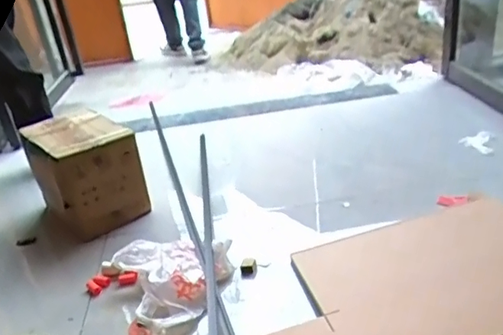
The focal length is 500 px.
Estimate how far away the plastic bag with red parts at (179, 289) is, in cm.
108.4
